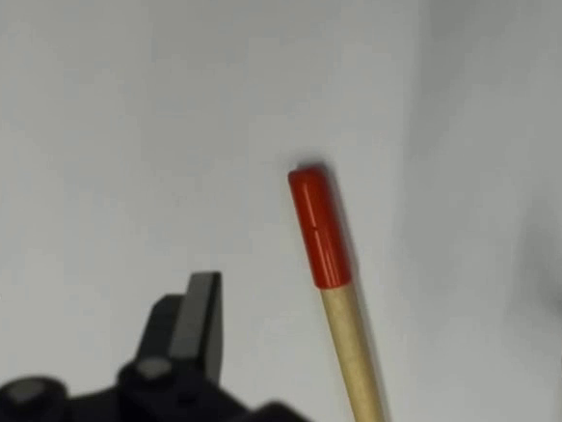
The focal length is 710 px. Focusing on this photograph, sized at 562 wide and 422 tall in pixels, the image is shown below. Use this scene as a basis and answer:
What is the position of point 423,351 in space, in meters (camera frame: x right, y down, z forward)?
(0.059, 0.058, 0.293)

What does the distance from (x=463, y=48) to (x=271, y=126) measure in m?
0.080

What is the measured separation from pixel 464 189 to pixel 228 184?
97 mm

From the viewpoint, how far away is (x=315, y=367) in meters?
0.310

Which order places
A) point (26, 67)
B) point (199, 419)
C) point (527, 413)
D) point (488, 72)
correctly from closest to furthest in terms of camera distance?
point (199, 419) < point (488, 72) < point (527, 413) < point (26, 67)

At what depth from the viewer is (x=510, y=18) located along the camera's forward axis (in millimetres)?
252

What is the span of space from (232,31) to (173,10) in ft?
0.089

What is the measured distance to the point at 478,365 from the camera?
287 mm

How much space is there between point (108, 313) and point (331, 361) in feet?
0.359

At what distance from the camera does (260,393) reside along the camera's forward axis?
32.2cm

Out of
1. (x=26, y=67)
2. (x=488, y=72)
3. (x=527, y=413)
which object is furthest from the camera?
(x=26, y=67)

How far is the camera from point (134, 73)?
30.1 centimetres

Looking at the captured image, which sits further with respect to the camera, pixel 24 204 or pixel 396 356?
pixel 24 204

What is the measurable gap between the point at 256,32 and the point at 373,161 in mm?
69

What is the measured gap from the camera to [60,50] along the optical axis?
1.014 feet

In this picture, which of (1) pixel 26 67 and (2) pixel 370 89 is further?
(1) pixel 26 67

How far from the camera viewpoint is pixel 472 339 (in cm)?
28.5

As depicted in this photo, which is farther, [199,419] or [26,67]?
[26,67]

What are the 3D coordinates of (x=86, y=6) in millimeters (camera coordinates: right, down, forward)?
(-83, -87, 300)

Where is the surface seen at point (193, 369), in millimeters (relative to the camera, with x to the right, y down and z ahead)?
(-15, 26, 117)

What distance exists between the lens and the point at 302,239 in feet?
0.972

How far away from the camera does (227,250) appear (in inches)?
12.15
